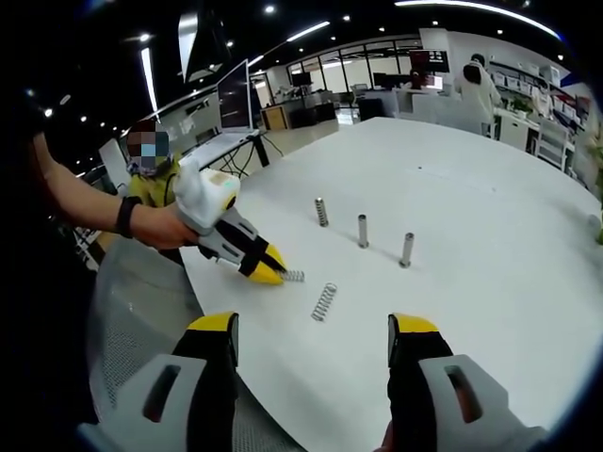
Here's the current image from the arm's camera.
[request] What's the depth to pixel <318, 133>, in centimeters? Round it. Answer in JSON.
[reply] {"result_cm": 379}
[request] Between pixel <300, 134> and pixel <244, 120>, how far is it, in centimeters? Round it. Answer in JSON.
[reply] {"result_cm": 395}
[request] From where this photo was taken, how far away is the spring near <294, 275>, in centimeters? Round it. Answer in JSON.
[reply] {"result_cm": 30}
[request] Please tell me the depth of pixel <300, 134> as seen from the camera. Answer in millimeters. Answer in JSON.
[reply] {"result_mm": 4062}
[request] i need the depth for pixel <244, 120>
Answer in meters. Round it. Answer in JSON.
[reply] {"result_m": 0.54}
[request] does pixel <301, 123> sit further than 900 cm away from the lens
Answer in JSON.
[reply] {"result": false}
